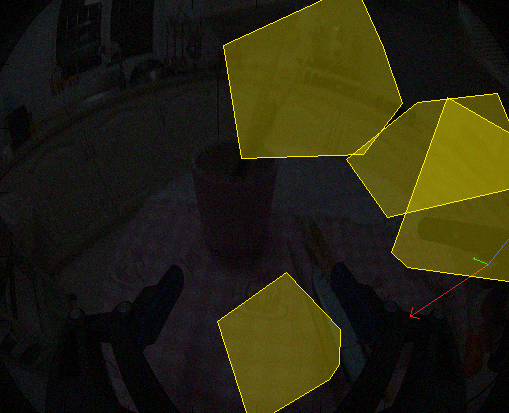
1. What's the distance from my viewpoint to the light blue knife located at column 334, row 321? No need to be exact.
0.16 meters.
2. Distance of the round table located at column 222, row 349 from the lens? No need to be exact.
0.15 meters.
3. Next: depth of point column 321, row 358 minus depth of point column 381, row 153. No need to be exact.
-0.52 meters.
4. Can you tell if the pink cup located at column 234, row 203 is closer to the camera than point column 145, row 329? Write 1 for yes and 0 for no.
0
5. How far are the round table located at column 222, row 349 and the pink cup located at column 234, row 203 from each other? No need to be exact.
0.14 meters.
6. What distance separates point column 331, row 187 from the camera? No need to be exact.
0.33 meters.
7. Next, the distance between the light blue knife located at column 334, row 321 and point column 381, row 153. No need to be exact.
0.76 meters.
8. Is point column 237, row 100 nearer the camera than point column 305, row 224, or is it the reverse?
Point column 305, row 224.
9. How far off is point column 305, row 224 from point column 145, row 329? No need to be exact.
0.24 meters.
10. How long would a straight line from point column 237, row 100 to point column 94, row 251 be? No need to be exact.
1.29 meters.
